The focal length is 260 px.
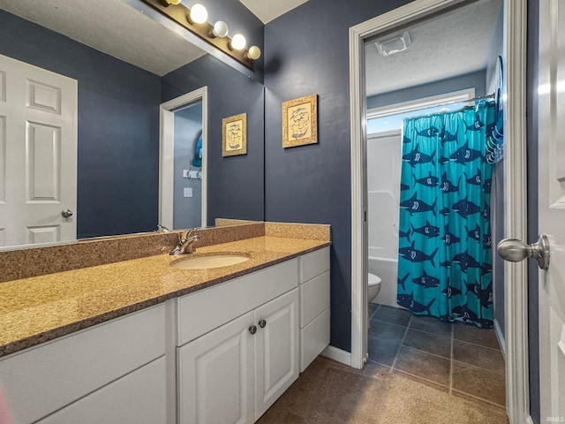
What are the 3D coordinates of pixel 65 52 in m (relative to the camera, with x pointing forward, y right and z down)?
(0.99, -0.83, -0.61)

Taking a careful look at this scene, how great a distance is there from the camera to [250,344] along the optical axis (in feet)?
3.47

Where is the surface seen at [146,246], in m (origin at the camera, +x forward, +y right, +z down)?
(1.24, -0.65, 0.16)

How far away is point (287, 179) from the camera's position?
1.85 meters

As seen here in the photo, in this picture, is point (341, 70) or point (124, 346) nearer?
point (124, 346)

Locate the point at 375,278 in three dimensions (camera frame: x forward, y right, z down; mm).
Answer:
(2242, 808, 578)

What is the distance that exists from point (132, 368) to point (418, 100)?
336 centimetres

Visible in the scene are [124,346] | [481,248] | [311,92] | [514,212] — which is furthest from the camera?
[481,248]

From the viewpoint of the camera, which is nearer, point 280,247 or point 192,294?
point 192,294

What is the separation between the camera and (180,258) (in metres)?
1.25

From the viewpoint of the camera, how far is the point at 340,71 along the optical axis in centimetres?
163

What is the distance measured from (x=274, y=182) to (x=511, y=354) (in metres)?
1.57

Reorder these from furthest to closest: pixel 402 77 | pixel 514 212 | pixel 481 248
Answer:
pixel 402 77, pixel 481 248, pixel 514 212

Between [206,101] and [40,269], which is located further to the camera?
[206,101]

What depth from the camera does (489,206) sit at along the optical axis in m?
2.17

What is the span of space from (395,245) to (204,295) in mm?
2301

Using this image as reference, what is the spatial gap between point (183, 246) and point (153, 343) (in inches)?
24.4

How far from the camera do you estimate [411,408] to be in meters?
1.28

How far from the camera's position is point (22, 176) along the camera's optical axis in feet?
2.94

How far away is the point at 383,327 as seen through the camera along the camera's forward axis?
2127mm

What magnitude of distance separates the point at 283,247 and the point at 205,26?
55.7 inches

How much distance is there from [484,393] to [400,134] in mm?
2166

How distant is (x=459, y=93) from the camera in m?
2.66
